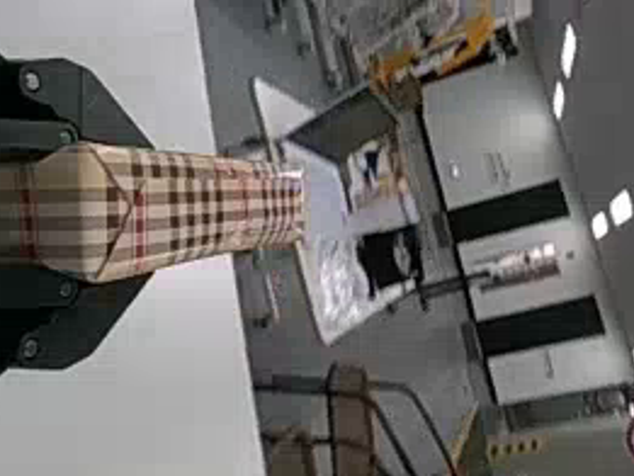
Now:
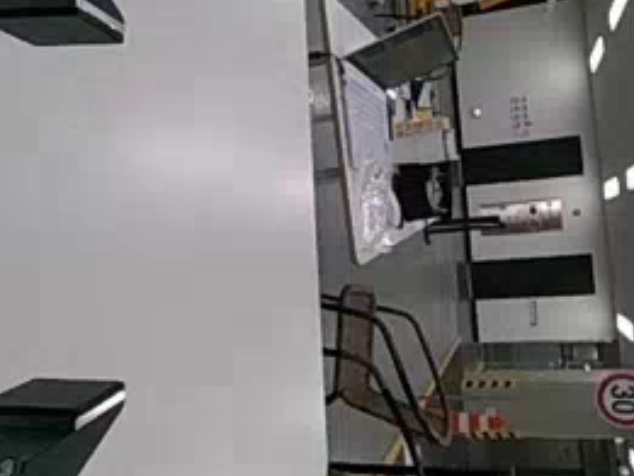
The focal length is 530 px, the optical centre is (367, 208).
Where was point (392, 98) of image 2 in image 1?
[346, 170]
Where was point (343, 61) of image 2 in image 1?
[283, 142]
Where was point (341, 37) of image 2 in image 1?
[277, 120]
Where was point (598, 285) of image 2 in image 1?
[608, 326]
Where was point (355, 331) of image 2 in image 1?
[348, 413]
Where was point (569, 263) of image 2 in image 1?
[573, 308]
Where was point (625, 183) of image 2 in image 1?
[612, 218]
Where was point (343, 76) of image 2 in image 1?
[284, 156]
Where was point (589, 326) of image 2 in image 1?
[607, 369]
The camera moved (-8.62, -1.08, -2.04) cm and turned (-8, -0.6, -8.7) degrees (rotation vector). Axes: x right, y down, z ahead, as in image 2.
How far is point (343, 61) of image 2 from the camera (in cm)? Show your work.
Same point in image 1: (283, 142)
Lens distortion: small
Corrected for the turn = (283, 142) rotated by (8, 0.6, 8.7) degrees = (303, 53)
Parallax in x = 303 - 343 = -40 px
Pixels from centre = 303 - 367 = -64 px
Depth = (focal length * move right - pixels from centre * move ahead) / parallax = (530 * (-8.62) - (-64) * (-2.04)) / (-40) = (-4568.6 - 130.56) / (-40) = -4699.16 / (-40) = 117.5 cm
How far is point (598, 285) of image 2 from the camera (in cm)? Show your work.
Same point in image 1: (608, 326)
Lens distortion: small
Corrected for the turn = (608, 326) rotated by (8, 0.6, 8.7) degrees = (594, 285)
Parallax in x = 594 - 598 = -4 px, too small to triangulate
Estimated depth ~ 966.2 cm
